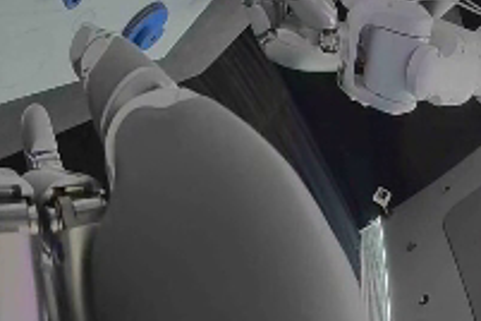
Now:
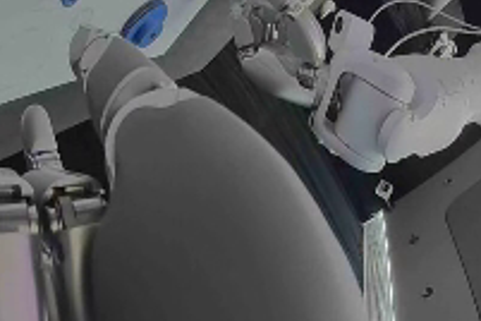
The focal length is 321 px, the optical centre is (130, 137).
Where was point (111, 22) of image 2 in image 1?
[113, 23]
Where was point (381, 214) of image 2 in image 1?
[379, 221]
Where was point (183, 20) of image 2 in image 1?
[183, 24]
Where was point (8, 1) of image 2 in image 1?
[12, 1]
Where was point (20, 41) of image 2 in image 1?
[22, 42]
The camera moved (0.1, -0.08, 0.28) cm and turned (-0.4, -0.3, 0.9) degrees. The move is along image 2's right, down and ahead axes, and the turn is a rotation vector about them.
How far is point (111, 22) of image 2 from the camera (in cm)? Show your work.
Same point in image 1: (113, 23)
Lens distortion: too large to triangulate
Depth ≈ 30.4 cm
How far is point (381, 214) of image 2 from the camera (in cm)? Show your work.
Same point in image 1: (379, 221)
Lens distortion: too large to triangulate
Depth ≈ 272.9 cm
